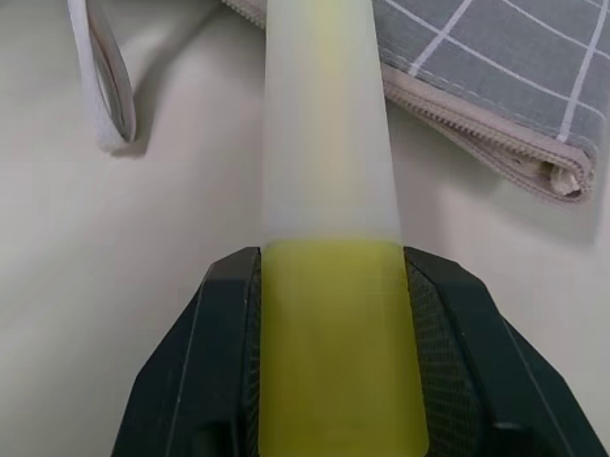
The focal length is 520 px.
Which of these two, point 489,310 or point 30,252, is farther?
point 30,252

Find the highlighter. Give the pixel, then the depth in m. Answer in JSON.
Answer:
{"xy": [332, 192], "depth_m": 0.097}

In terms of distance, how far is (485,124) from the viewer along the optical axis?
0.145 meters

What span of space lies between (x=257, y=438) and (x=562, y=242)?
120mm

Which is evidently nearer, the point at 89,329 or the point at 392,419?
the point at 392,419

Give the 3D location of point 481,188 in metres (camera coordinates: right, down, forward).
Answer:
(0.055, -0.013, 0.164)

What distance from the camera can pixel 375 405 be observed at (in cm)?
7.7

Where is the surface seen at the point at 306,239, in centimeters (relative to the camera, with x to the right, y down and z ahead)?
(0.0, 0.2, 9.1)

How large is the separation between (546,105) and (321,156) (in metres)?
0.089

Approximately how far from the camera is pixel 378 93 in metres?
0.115

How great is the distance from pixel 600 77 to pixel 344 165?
0.120 metres

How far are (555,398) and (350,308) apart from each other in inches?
1.24

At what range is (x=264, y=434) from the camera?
0.254ft

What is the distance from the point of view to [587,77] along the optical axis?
0.557 ft

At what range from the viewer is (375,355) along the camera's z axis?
8.0cm

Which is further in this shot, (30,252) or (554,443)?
(30,252)

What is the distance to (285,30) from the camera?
0.397ft

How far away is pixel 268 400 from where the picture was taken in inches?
3.11
